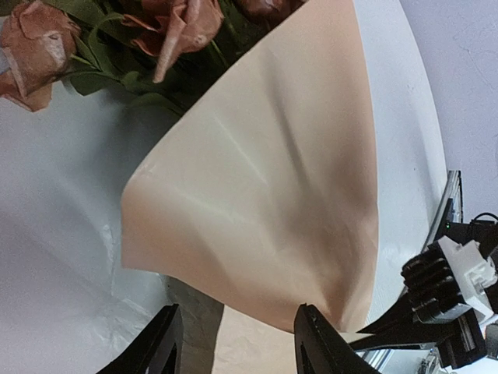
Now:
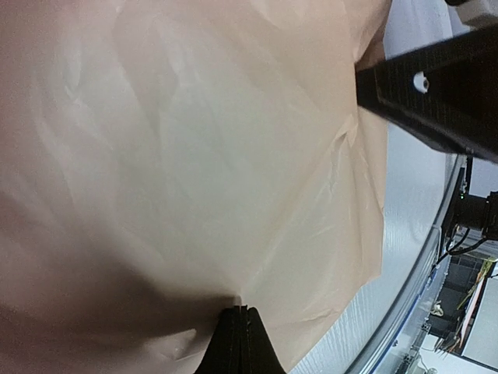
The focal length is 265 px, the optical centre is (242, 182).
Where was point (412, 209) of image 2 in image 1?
[390, 253]
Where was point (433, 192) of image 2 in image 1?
[414, 233]
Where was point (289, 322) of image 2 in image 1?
hidden
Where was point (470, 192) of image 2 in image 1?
[464, 214]
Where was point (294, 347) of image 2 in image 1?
hidden
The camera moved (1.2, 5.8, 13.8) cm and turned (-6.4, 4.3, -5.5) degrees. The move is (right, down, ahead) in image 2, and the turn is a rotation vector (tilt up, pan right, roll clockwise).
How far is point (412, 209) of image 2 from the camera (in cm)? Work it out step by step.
Same point in image 1: (390, 253)
Lens distortion: too large to triangulate
Depth: about 22.8 cm
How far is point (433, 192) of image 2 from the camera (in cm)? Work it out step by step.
Same point in image 1: (414, 233)
Lens distortion: too large to triangulate
Depth: about 29.2 cm
